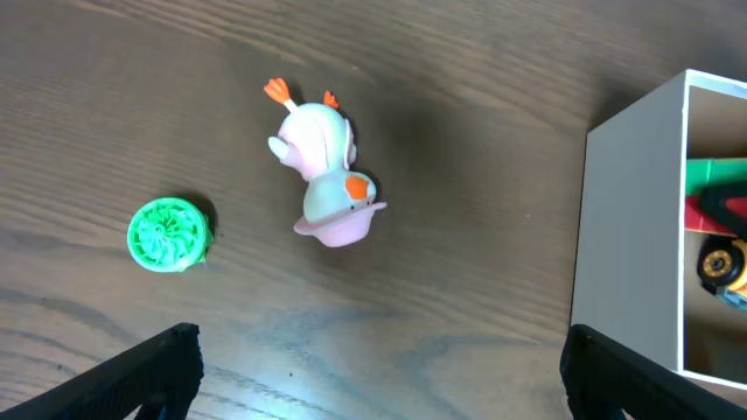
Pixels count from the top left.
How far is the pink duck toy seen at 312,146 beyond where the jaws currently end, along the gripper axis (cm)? 18.2 cm
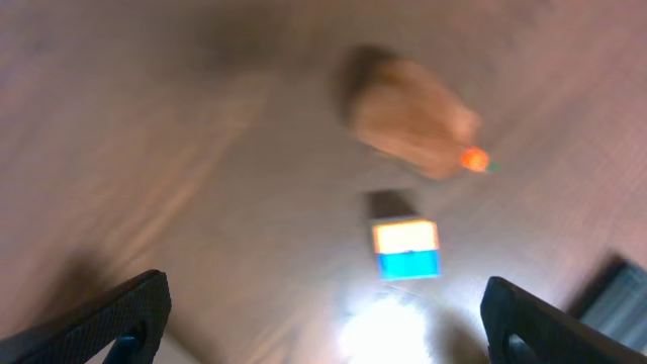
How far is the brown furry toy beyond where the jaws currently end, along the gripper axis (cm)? 19.7 cm
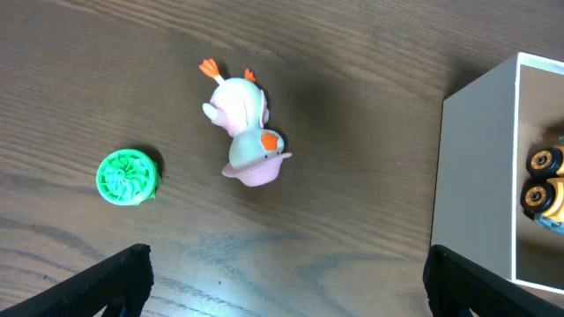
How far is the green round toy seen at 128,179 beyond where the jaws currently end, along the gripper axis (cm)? 15.1 cm
